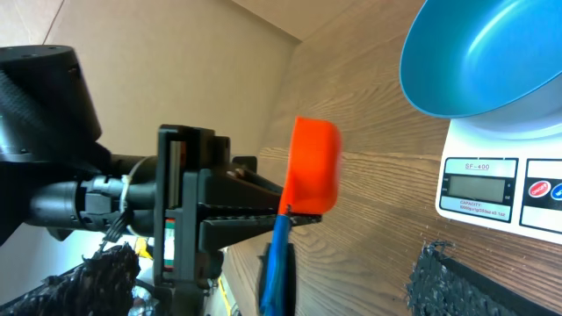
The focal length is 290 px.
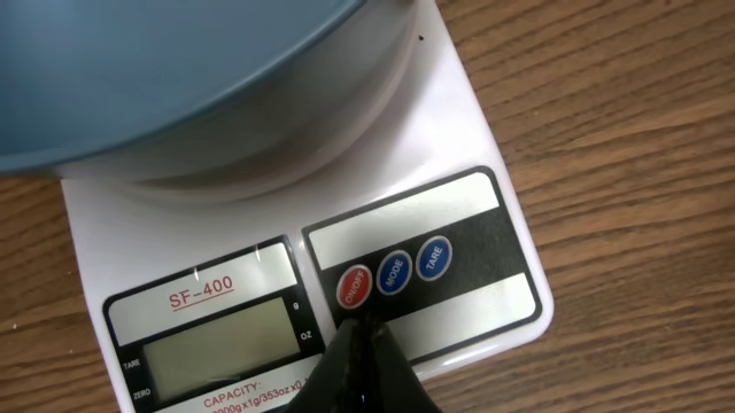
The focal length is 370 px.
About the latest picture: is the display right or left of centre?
left

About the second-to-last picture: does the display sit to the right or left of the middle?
right

